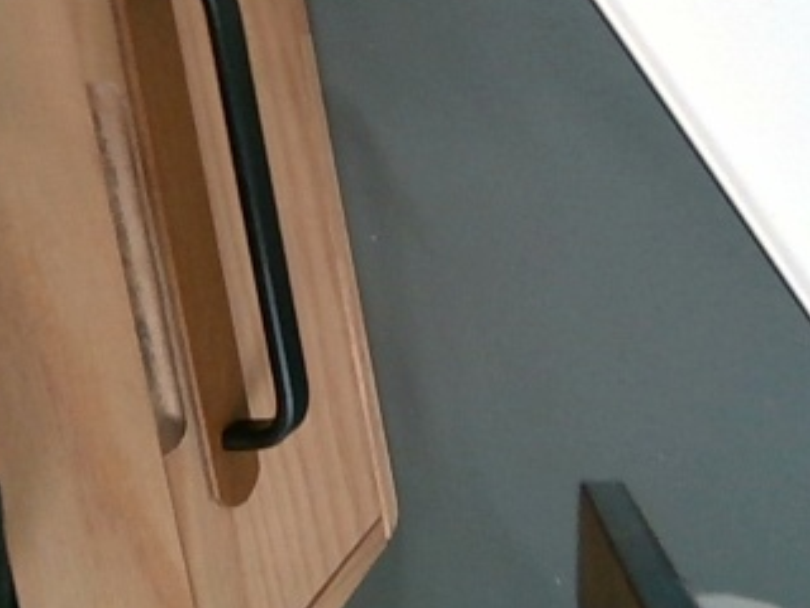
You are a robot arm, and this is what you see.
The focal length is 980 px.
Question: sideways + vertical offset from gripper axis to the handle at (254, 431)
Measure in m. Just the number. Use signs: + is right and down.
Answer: [-0.021, 0.062]

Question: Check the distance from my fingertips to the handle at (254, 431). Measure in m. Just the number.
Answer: 0.188

